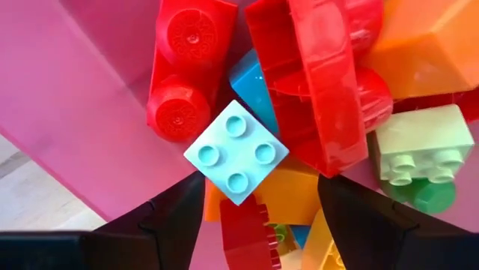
- Distance, please: fingertips to the pale blue studded brick @ [236, 152]. I need it in inches.
- 0.8 inches
